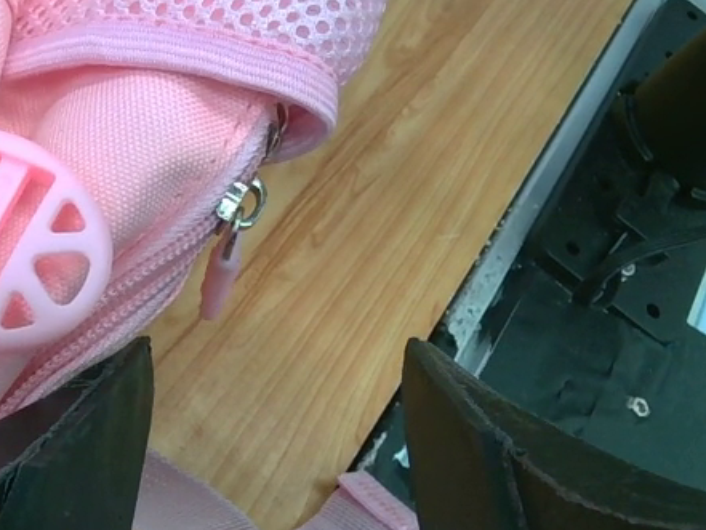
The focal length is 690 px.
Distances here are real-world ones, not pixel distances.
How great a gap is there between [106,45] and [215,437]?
0.137m

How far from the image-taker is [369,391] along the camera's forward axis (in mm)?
237

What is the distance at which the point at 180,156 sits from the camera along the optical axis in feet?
0.354

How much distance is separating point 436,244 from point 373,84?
0.246ft

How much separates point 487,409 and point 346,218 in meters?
0.161

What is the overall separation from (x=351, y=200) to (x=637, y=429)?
0.135 metres

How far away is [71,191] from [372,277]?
16.4cm

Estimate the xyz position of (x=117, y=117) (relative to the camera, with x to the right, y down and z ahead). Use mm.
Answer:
(-37, -23, 106)

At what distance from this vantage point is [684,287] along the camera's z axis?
0.991 ft

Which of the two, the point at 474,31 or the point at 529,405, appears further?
the point at 474,31

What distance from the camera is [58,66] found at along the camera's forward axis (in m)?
0.109

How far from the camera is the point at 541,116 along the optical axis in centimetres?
32.4

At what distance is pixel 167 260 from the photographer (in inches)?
4.46

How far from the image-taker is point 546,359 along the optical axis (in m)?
0.267

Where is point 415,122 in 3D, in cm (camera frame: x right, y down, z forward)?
(2.5, -6.0, 29.4)

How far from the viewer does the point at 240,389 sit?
220mm

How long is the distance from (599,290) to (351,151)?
4.37 inches

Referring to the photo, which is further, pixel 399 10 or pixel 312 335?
pixel 399 10

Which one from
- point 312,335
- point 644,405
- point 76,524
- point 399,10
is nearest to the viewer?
point 76,524

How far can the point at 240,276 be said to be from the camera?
236 mm

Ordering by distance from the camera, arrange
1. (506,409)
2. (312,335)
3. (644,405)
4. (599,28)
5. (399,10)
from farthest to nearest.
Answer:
(599,28), (399,10), (644,405), (312,335), (506,409)

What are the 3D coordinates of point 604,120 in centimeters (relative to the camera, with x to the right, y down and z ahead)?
(11.2, -6.5, 32.3)

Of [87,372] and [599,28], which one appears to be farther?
[599,28]
